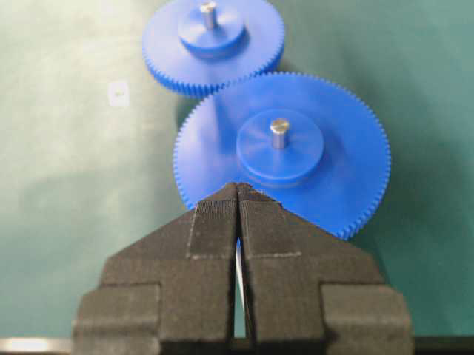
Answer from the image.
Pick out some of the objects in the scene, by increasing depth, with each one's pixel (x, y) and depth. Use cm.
- metal shaft: [279, 128], 30.4 cm
- blue plastic gear: [333, 173], 31.6 cm
- blue plastic gear: [189, 58], 37.8 cm

